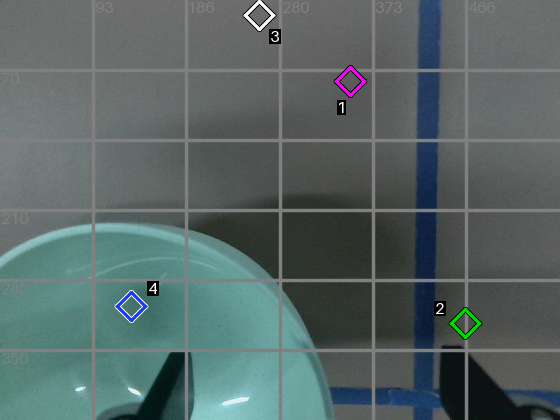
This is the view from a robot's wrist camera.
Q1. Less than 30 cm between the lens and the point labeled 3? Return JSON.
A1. {"value": true}

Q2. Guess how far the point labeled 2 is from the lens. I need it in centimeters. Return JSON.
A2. {"value_cm": 19.5}

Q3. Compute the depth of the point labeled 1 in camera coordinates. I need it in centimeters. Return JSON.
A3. {"value_cm": 18.6}

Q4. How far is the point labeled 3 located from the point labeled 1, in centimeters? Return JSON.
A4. {"value_cm": 5.0}

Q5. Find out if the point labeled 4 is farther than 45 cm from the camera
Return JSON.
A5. {"value": false}

